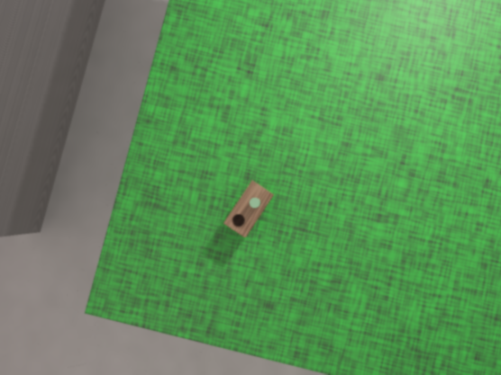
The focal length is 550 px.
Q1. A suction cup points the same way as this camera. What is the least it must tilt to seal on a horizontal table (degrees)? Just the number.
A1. 3

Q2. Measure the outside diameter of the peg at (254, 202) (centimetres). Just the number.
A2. 1.2

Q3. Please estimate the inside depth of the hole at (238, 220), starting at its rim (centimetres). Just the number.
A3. 2.9

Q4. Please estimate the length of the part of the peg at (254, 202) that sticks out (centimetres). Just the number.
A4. 2.6

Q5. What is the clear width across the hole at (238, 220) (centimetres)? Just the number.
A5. 1.6

